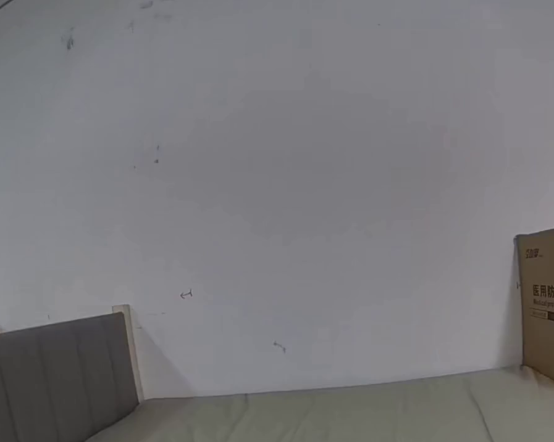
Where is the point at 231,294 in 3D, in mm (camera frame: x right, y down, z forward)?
(-169, 264, 1261)

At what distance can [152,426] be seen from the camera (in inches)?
35.67

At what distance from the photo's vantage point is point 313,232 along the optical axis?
4.114 feet

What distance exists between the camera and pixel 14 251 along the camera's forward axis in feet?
4.763

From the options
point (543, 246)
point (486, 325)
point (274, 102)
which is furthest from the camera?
point (274, 102)

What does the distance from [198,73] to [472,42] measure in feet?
3.839

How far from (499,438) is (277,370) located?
2.657 feet

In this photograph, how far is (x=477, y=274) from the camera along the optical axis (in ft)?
3.734

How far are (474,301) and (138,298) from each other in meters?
1.290

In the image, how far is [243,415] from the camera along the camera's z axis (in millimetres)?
938

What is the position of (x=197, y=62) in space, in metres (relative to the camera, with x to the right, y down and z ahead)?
(-0.349, -0.709, 1.459)

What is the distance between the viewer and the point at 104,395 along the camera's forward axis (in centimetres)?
97.9

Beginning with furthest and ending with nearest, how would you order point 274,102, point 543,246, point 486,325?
1. point 274,102
2. point 486,325
3. point 543,246

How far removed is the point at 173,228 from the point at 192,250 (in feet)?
0.391

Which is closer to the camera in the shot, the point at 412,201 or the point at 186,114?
the point at 412,201

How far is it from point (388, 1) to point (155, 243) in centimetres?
145.0

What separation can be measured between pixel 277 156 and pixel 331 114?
262 mm

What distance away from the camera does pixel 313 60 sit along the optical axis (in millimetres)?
1374

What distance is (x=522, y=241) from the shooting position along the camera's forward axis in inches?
42.93

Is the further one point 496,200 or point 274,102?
point 274,102

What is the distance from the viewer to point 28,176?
1.506 m

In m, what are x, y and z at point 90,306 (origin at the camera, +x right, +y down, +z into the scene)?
(-0.800, 0.320, 1.340)

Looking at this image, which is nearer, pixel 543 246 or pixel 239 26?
pixel 543 246
